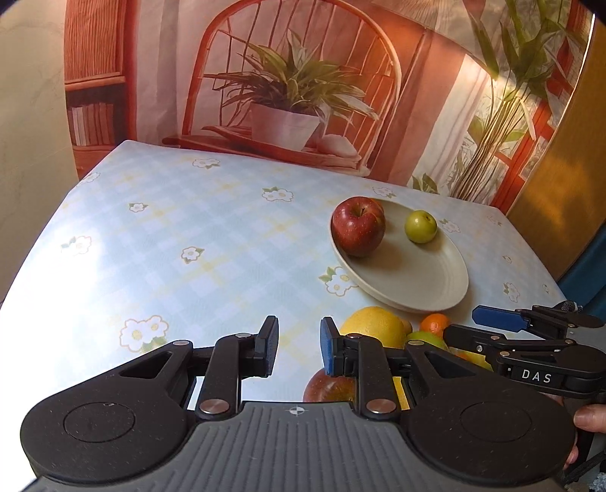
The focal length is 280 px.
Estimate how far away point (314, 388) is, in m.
0.172
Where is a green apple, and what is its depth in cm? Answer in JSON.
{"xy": [421, 226], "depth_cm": 36.1}
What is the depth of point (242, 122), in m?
0.529
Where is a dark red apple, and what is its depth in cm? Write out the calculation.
Position in the image: (358, 219)
Endpoints: (358, 196), (358, 256)
Span in pixels = 256 - 196 = 60 px
Real span ≈ 6.9 cm
Depth = focal length · real span / span in pixels = 280 · 6.9 / 60 = 32.2 cm
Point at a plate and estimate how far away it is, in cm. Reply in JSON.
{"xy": [411, 277], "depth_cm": 33.2}
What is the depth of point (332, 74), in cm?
45.4
